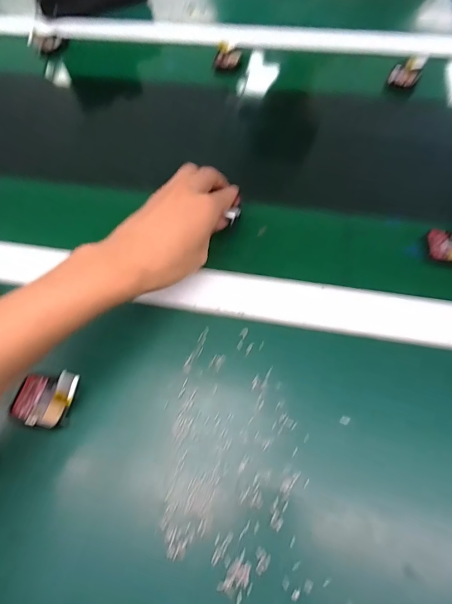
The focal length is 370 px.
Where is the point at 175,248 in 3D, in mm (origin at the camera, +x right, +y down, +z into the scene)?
(-39, -41, 289)

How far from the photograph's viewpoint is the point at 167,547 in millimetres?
246

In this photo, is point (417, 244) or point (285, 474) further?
point (417, 244)

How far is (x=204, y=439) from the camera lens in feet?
0.912

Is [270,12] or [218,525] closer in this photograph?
[218,525]

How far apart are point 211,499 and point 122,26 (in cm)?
71.2

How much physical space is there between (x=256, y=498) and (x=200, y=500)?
39mm

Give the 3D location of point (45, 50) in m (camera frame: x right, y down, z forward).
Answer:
(-0.273, -0.378, 0.564)

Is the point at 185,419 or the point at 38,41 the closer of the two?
the point at 185,419

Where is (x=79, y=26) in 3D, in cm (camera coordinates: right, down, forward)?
(-23.7, -44.5, 60.4)

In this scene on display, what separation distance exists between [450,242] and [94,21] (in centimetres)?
65.3

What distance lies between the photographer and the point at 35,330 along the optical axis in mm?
230

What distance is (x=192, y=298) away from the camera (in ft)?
1.093

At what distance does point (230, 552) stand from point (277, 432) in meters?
0.082

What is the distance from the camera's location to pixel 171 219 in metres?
0.285

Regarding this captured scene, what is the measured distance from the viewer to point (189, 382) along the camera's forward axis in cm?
29.9

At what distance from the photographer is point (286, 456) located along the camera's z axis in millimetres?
269

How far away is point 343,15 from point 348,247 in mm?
589

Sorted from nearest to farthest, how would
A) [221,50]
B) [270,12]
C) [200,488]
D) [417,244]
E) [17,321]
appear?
[17,321]
[200,488]
[417,244]
[221,50]
[270,12]

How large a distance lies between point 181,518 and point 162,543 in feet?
0.062

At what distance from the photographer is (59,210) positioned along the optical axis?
51.4 cm

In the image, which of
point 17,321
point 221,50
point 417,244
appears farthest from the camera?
point 221,50

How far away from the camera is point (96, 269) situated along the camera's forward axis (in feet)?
0.847
